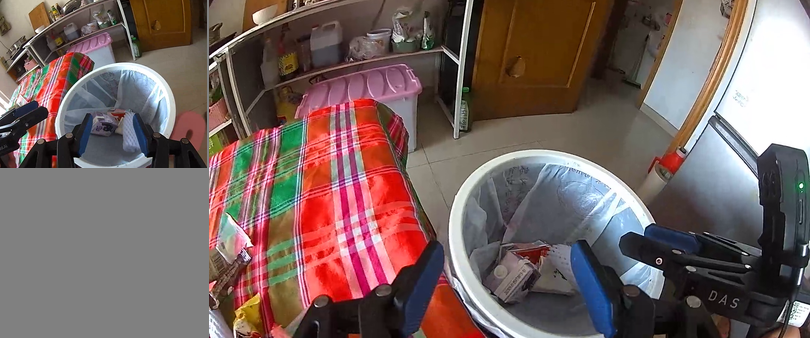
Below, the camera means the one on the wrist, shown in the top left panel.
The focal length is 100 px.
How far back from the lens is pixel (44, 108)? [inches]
approximately 4.6 in
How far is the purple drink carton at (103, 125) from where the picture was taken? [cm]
approximately 23.2 cm
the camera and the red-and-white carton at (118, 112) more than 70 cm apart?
nope
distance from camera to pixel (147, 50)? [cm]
approximately 107.0 cm
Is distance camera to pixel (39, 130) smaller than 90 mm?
nope
